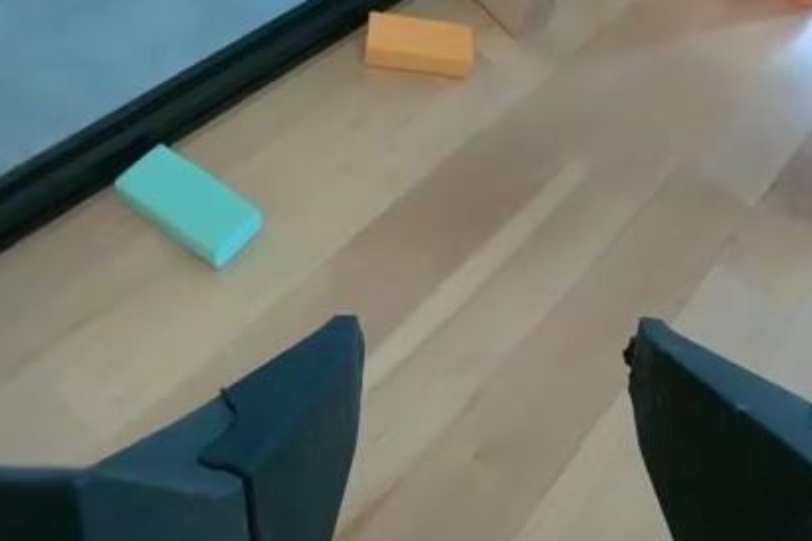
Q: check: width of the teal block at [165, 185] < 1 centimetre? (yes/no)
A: No.
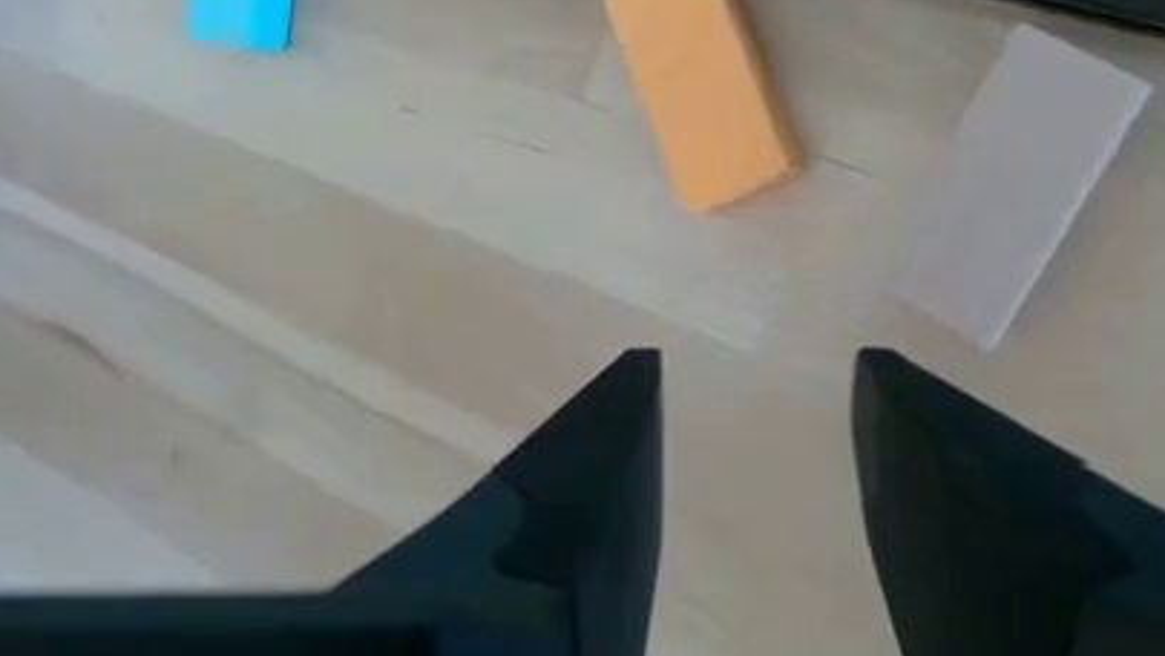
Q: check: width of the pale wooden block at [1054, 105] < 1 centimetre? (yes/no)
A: No.
